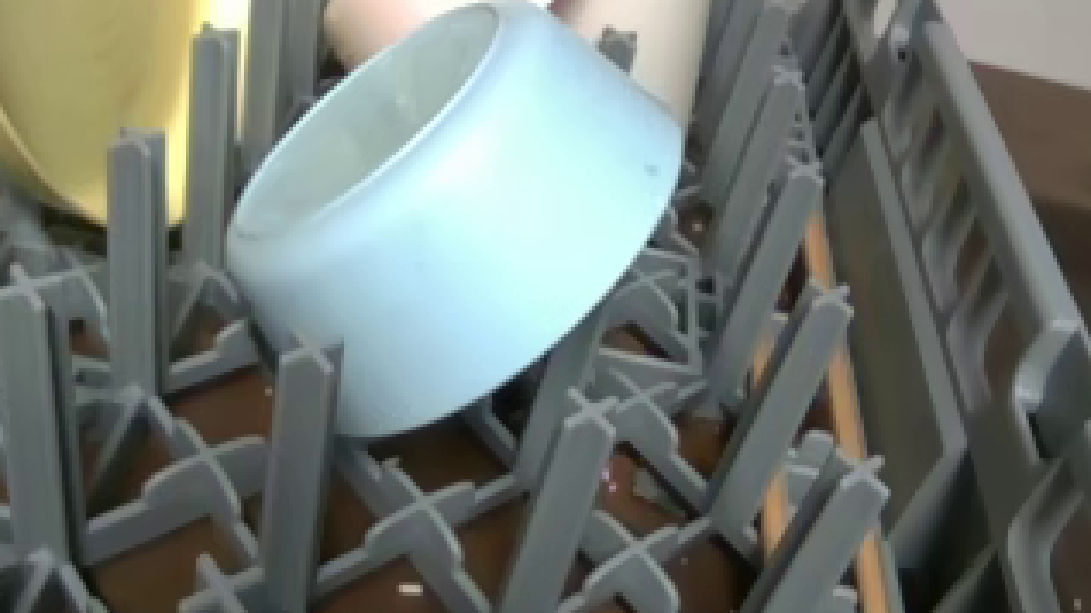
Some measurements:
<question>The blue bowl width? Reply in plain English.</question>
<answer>The true width of the blue bowl is 9.8 centimeters.</answer>
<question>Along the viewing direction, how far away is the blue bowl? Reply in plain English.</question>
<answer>Measured from the camera, the blue bowl is 22.4 centimeters away.</answer>
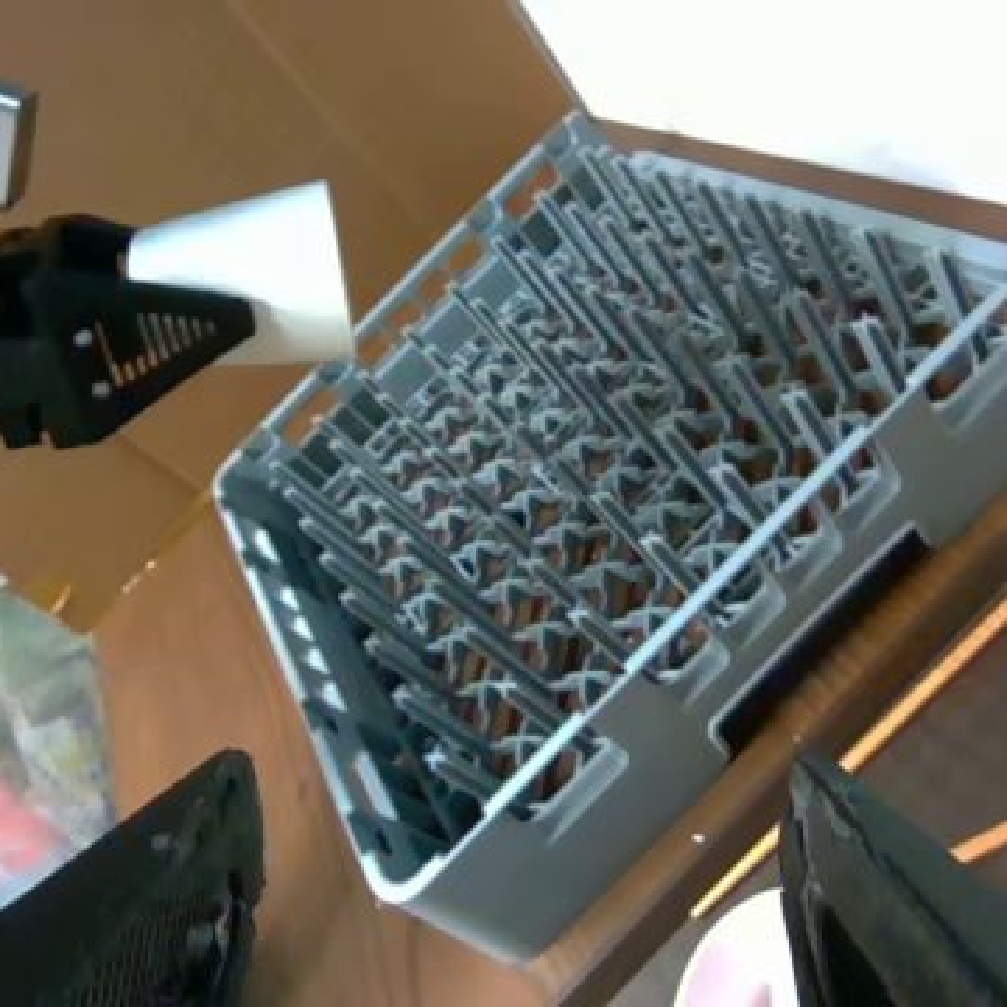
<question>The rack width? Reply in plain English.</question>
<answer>The true width of the rack is 49.3 centimeters.</answer>
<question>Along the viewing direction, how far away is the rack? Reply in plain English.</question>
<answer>Measured from the camera, the rack is 56.9 centimeters away.</answer>
